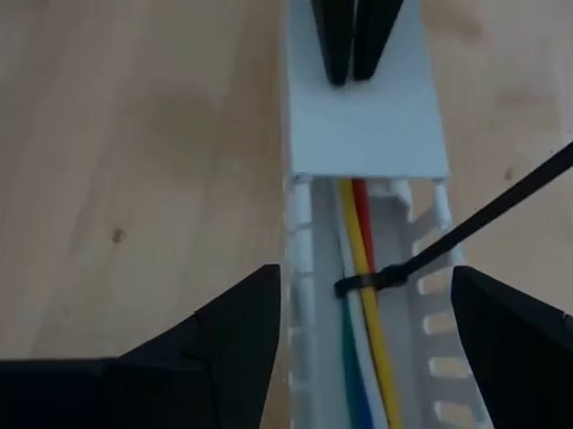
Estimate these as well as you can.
Of point (23,225) and point (328,138), the one nearer the lens is point (328,138).
From point (363,261) to point (23,225) it is 125 mm.
Point (363,261) lies at roughly 141 mm from the camera.
Measured from the camera, point (457,169) is 177 mm away.
Point (125,181) is at a depth of 160 mm.
Measured from the camera, point (152,82) is 178 mm away.
The camera depth at point (498,86) is 198 mm.
